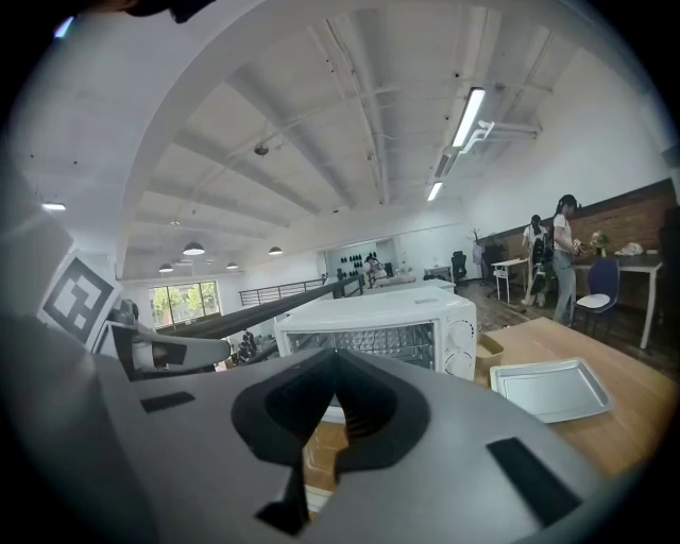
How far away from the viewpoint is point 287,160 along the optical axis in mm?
3069

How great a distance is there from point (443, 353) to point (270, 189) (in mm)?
4610

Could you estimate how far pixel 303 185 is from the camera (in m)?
4.165

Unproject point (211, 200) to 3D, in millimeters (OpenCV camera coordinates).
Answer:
(-3484, -1935, 3578)

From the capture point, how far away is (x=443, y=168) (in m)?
2.466

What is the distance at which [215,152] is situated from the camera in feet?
7.340

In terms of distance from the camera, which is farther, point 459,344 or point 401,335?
point 401,335

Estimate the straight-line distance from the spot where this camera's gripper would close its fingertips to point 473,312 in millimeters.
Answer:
275

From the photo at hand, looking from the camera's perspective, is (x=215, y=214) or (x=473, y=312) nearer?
(x=473, y=312)

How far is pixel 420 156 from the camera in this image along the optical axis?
3.010 m

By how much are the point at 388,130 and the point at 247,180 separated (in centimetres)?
330.6

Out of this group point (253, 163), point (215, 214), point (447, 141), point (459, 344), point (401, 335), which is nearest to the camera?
point (459, 344)

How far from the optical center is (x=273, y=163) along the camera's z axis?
3.058 m

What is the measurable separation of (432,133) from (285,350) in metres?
3.899

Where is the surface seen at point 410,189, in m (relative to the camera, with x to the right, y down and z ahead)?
(2.375, -2.609, 4.630)

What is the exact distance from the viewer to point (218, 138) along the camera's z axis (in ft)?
6.481

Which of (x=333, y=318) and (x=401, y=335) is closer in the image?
(x=333, y=318)

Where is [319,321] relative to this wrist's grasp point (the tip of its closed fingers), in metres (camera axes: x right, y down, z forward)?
(-0.030, 0.052, 0.210)

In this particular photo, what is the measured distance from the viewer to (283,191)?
4184 millimetres

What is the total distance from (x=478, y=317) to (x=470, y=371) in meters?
2.910

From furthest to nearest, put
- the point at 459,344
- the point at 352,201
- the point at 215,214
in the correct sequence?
the point at 352,201 > the point at 215,214 > the point at 459,344

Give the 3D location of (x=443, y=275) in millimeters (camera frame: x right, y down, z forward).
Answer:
(3329, 184, 4498)

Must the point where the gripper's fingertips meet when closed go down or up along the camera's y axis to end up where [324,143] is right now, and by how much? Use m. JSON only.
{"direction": "up", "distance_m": 2.561}

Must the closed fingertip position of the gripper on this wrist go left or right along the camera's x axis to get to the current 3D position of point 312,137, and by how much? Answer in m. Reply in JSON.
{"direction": "left", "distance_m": 0.454}

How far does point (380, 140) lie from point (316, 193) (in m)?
2.743

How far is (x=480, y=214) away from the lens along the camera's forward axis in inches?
139.24

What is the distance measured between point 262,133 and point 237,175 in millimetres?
1381
